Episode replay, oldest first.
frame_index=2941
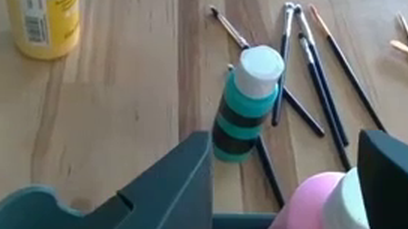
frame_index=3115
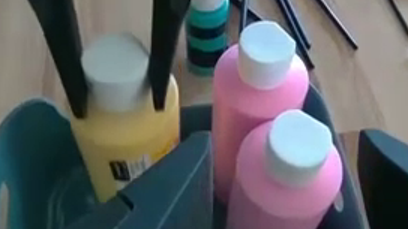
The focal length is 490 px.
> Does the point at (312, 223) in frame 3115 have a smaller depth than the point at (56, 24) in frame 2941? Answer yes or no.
Yes
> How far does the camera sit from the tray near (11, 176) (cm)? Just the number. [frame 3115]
31
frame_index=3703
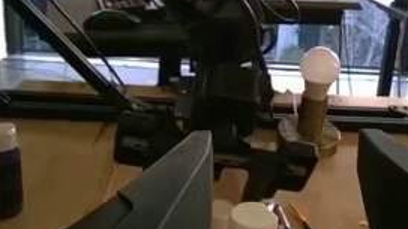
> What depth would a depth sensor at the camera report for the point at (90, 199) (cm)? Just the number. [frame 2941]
33
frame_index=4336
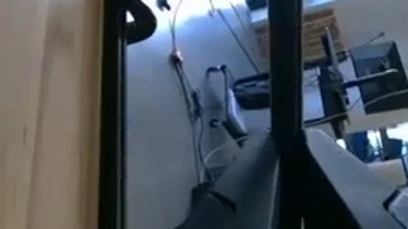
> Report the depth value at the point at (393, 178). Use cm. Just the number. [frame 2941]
8
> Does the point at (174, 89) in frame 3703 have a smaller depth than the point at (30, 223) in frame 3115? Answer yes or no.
No
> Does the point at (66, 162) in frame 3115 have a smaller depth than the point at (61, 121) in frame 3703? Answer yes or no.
Yes
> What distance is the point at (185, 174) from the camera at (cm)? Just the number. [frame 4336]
303
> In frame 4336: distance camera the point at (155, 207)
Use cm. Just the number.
255
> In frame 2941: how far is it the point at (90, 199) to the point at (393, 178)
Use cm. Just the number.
27
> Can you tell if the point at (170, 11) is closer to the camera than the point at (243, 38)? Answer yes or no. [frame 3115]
Yes
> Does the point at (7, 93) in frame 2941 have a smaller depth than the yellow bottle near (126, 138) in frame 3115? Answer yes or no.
No
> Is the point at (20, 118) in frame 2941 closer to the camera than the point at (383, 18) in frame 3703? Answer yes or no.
Yes
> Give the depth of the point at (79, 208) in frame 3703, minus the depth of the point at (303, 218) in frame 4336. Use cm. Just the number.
48
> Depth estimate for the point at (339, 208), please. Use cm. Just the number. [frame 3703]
59
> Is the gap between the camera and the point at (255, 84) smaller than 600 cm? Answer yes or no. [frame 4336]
Yes
